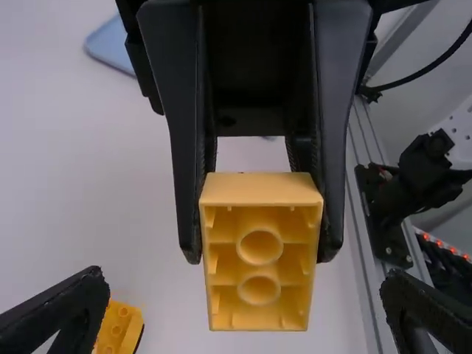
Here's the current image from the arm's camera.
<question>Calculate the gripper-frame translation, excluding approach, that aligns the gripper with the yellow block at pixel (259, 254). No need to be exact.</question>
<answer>0 cm to the right and 2 cm up</answer>
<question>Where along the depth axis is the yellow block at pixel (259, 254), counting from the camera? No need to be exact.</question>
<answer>8 cm</answer>
